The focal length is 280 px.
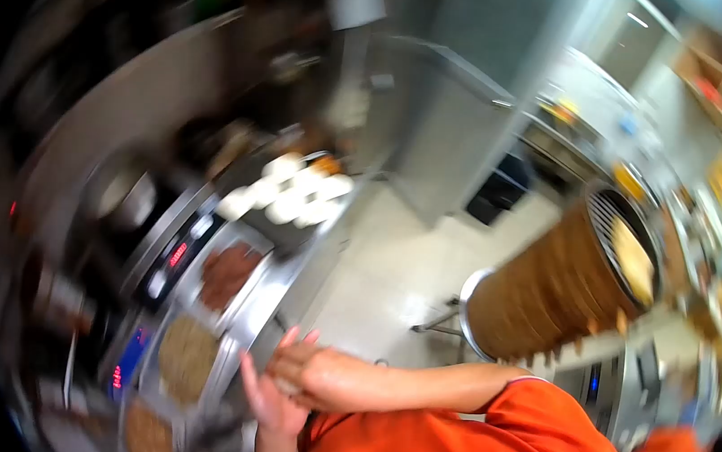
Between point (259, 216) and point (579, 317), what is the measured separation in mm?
995

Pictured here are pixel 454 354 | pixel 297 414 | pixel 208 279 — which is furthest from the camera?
pixel 454 354

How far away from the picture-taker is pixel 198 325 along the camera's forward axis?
0.636 metres

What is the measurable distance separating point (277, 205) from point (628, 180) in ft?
8.592

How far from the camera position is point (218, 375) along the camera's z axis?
0.597 m

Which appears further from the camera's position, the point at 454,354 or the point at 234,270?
the point at 454,354

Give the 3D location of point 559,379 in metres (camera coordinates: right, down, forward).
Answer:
(1.276, 1.017, 1.248)

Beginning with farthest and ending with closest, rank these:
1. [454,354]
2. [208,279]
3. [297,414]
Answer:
[454,354], [208,279], [297,414]

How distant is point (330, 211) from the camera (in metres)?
0.846

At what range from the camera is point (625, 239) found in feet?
1.732

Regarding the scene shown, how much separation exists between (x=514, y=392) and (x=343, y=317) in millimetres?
1265

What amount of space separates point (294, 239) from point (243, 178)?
0.297 meters

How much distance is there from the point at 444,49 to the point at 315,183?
3.026 ft

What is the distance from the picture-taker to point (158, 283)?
2.014ft

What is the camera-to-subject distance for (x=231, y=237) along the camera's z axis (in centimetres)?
77.1

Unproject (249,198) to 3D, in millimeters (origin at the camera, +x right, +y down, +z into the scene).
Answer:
(-354, -88, 827)

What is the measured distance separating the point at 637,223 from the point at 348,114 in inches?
43.33

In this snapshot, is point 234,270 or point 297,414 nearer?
point 297,414

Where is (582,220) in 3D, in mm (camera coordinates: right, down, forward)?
(558, -16, 536)

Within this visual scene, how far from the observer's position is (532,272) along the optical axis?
0.724 metres

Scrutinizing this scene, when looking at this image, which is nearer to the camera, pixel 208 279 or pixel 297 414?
pixel 297 414

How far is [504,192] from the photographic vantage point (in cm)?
173.3

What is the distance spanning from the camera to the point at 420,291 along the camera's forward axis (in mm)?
1668
